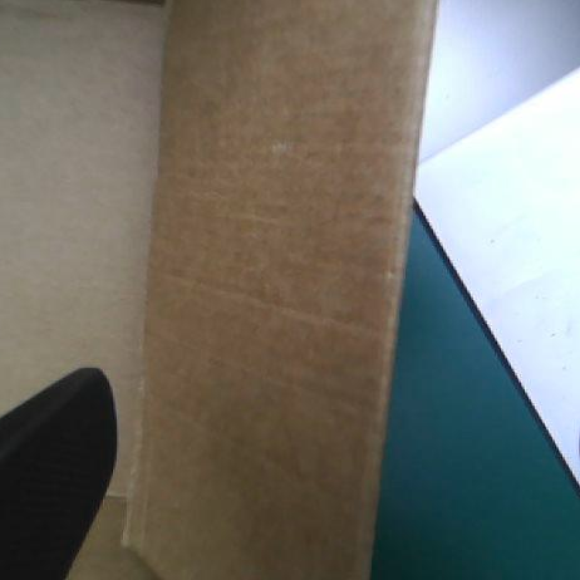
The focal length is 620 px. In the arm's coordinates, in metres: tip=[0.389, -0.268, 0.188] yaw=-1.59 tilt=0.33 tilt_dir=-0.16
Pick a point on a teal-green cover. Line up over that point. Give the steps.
Teal-green cover: at (482, 501)
Where the gripper would land: (327, 320)
Error right in the image ≈ 0.063 m
Error up in the image ≈ -0.071 m
Image right, in the arm's axes = (cos(yaw), sin(yaw)) = (cos(-1.59), sin(-1.59)) = (-0.019, -1.000)
Image up, in the arm's axes = (-sin(yaw), cos(yaw)) = (1.000, -0.019)
Move = error right × image right + error up × image up = 0.063 × (-0.019, -1.000) + (-0.071) × (1.000, -0.019) = (-0.072, -0.062) m
New position = tip + move = (0.389, -0.268) + (-0.072, -0.062) = (0.317, -0.330) m
Length of the move = √((-0.072)² + (-0.062)²) = 0.095 m
Already lined up (within 0.02 m)? 0.095 ≥ 0.02, so no
